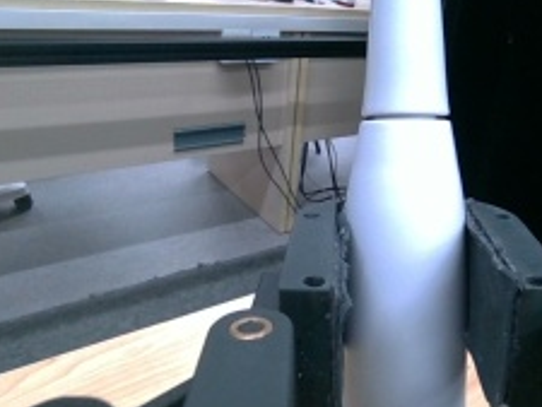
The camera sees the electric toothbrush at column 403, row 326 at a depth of 0.09m.
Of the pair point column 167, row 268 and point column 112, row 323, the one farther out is point column 167, row 268.
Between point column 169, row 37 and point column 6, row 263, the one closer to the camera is point column 169, row 37.
